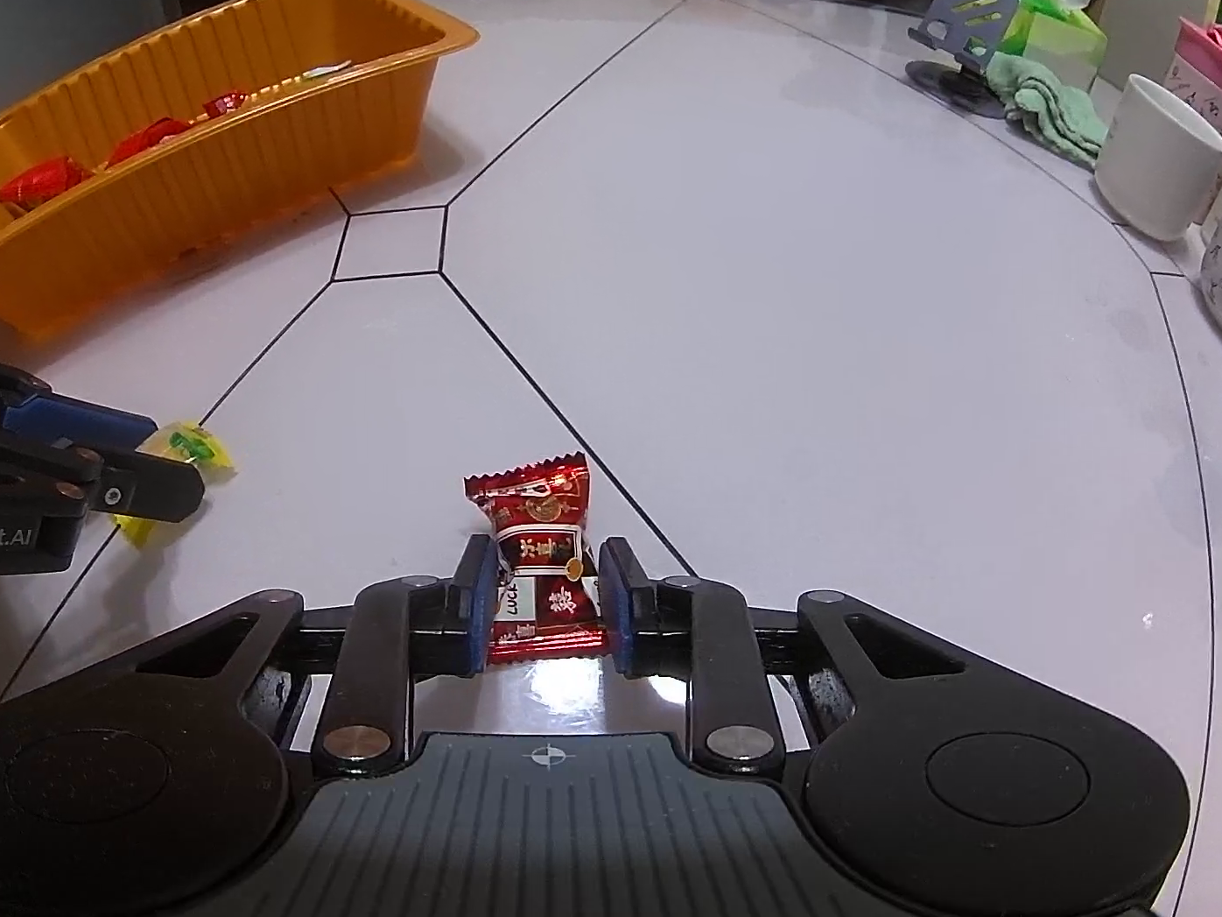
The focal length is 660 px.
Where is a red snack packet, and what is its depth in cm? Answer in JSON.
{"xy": [546, 615], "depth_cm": 13.6}
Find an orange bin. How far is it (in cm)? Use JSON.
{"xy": [259, 164], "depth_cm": 25.0}
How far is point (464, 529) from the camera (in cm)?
18.6
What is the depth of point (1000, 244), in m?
0.266
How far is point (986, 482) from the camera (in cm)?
18.6
